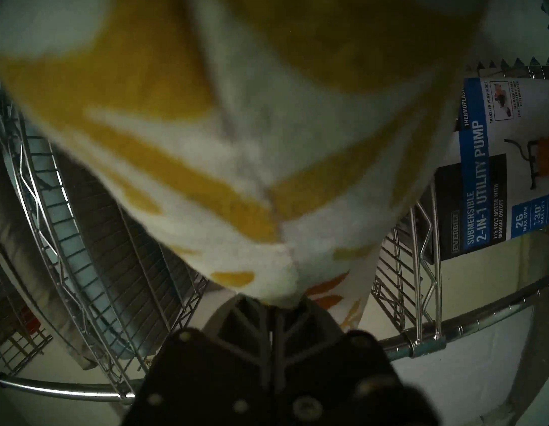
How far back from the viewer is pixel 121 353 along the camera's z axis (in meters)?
0.283

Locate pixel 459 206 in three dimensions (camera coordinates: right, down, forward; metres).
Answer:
(0.206, -0.009, 0.252)

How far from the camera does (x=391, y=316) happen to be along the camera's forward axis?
32.1 cm

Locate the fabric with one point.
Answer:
(266, 149)

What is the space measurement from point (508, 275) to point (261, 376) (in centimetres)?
115.0

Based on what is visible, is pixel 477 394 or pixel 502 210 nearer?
pixel 502 210

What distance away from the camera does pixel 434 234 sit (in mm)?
219

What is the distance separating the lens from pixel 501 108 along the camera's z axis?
0.745 feet

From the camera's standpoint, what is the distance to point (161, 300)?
403 millimetres

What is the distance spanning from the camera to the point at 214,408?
5.2cm

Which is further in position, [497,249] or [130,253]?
[497,249]

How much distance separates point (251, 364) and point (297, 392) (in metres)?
0.017

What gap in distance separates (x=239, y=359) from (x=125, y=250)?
355 millimetres

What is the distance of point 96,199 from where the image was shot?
0.312m

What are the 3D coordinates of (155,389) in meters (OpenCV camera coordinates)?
(-0.031, 0.046, 0.056)

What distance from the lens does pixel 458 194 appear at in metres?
0.249

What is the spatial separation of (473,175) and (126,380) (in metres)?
0.461

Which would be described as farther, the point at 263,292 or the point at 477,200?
the point at 477,200
